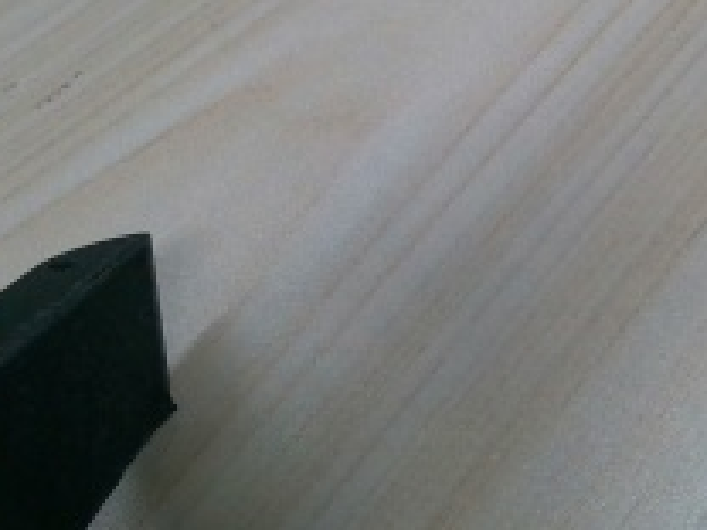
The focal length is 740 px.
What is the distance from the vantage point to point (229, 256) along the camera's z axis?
0.366 feet

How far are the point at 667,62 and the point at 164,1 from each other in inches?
3.45

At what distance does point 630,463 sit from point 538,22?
2.88 inches

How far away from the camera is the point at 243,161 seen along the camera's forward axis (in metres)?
0.118

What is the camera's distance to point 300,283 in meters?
0.108

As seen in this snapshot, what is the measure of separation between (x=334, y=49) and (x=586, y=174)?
0.155 ft

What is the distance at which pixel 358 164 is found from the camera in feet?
0.376

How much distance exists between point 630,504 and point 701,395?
17mm

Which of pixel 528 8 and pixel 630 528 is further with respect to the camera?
pixel 528 8

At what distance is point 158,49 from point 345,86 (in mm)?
33

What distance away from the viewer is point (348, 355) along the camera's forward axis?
10.3 centimetres

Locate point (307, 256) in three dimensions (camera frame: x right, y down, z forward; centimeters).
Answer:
(-0.6, -0.1, 11.0)

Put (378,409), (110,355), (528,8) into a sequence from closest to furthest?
(110,355)
(378,409)
(528,8)

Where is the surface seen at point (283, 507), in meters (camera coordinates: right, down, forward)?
(-0.008, 0.030, 0.097)

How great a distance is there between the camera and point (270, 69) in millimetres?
124

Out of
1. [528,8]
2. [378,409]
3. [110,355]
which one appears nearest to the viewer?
[110,355]

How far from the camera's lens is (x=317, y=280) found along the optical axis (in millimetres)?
108

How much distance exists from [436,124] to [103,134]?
53 millimetres

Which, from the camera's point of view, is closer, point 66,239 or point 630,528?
point 630,528

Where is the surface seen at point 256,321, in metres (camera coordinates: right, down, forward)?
(-0.013, 0.008, 0.107)

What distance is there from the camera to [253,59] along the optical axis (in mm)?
125

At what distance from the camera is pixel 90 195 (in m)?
0.119
